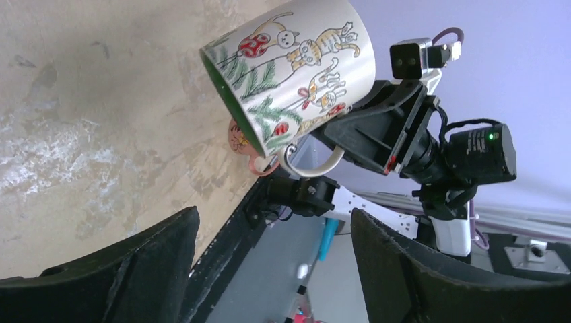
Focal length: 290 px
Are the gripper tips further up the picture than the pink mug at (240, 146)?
No.
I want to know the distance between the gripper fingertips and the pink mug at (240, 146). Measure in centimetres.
38.5 centimetres.
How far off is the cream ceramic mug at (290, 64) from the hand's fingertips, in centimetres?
10.3 centimetres.
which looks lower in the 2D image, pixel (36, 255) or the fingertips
Pixel (36, 255).
